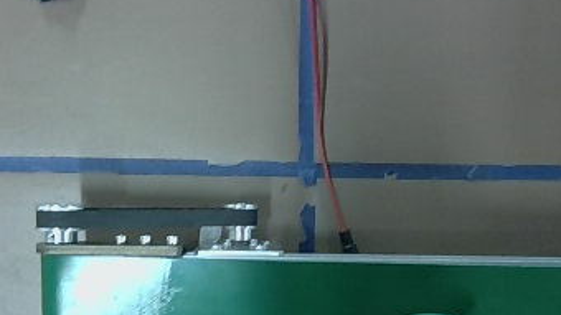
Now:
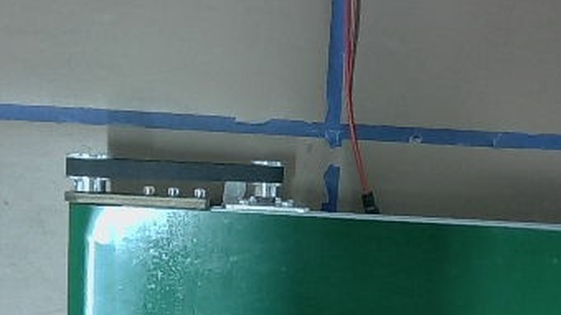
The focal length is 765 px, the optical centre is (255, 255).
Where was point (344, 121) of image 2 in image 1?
[317, 160]
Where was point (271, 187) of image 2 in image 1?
[246, 230]
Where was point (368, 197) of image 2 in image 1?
[346, 234]
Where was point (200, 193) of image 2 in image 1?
[172, 240]
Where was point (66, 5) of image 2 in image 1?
[35, 56]
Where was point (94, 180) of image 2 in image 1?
[65, 231]
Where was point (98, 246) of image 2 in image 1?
[71, 297]
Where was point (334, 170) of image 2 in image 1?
[310, 210]
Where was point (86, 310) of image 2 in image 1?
out of view
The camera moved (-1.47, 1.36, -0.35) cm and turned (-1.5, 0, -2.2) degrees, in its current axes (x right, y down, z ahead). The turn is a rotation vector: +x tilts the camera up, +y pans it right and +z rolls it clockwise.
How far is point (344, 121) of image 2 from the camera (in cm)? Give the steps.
Same point in image 1: (317, 160)
Lens distortion: small
With the camera's turn undone = (317, 160) rotated by (1.5, 0, 2.2) degrees = (321, 142)
Parallax in x = 321 - 344 = -23 px
Pixels from centre = 321 - 255 = 66 px
Depth = (focal length · move right - pixels from centre · move ahead) / parallax = (765 · (-1.47) - 66 · (-0.35)) / (-23) = (-1124.55 - (-23.1)) / (-23) = -1101.45 / (-23) = 47.9 cm
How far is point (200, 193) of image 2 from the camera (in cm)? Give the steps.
Same point in image 1: (172, 240)
Lens distortion: small
With the camera's turn undone = (172, 240) rotated by (1.5, 0, 2.2) degrees = (173, 217)
Parallax in x = 173 - 200 = -27 px
Pixels from centre = 173 - 255 = -82 px
Depth = (focal length · move right - pixels from centre · move ahead) / parallax = (765 · (-1.47) - (-82) · (-0.35)) / (-27) = (-1124.55 - 28.7) / (-27) = -1153.25 / (-27) = 42.7 cm
